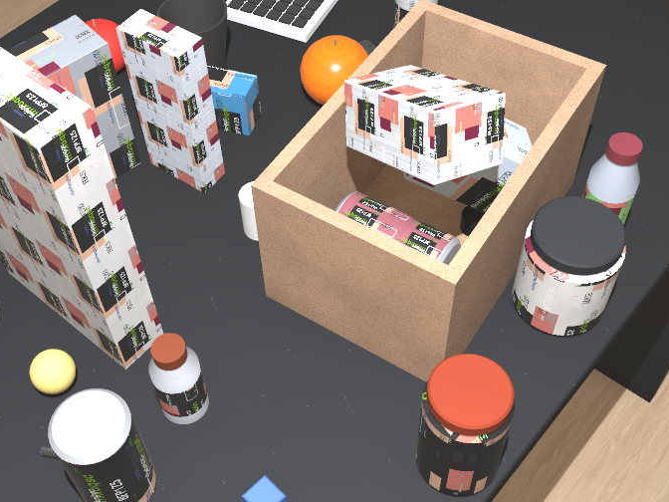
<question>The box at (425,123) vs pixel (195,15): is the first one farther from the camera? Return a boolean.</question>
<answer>False</answer>
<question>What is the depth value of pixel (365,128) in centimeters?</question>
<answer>Around 82 cm.</answer>
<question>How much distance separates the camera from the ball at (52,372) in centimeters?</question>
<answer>Around 82 cm.</answer>
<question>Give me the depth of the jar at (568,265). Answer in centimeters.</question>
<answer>Around 80 cm.</answer>
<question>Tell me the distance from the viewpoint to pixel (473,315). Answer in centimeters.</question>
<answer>Around 84 cm.</answer>
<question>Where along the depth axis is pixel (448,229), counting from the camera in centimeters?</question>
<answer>Around 96 cm.</answer>
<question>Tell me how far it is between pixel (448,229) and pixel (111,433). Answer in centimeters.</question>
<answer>Around 43 cm.</answer>
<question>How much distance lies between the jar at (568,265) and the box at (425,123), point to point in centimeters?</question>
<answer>Around 18 cm.</answer>
